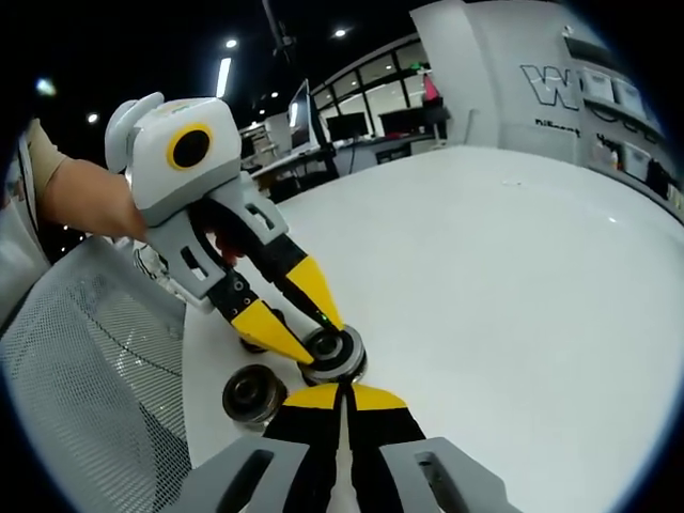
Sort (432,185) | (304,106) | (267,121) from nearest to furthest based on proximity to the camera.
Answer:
(432,185) → (304,106) → (267,121)

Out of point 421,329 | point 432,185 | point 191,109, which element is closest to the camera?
point 191,109

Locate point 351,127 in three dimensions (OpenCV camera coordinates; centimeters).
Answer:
(7.5, -164.4, 221.9)

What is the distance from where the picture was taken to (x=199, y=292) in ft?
0.346

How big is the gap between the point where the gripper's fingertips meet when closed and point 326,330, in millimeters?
31

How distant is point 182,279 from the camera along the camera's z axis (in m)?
0.103

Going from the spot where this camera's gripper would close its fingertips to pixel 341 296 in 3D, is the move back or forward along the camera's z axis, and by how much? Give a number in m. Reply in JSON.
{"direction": "forward", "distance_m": 0.070}

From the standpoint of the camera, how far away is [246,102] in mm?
3001

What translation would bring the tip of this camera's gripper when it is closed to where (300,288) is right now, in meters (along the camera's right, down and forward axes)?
(-0.029, -0.052, 0.002)

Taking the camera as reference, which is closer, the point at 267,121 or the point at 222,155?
the point at 222,155

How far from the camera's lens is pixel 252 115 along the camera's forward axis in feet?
11.586

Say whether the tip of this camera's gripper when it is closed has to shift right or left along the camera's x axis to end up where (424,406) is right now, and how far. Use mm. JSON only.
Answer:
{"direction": "right", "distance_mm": 39}

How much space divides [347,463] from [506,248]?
0.229m

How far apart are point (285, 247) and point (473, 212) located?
261mm

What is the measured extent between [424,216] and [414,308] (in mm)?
171

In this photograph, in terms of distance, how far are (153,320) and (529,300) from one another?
15.82 inches

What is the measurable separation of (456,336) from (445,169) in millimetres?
513

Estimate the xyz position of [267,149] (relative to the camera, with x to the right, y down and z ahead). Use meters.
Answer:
(-1.346, -2.143, 3.393)

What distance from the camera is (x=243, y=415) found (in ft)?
0.328

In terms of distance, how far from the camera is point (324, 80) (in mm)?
3140

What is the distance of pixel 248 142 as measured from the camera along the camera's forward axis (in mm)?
2832

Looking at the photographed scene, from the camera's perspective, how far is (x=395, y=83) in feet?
8.343

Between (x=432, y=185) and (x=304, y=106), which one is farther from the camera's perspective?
(x=304, y=106)

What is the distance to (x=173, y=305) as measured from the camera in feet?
0.854

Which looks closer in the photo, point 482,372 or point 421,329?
point 482,372

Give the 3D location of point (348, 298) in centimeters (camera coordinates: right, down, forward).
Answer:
(0.4, 2.3, 19.1)

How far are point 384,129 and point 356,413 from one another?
3.474 meters
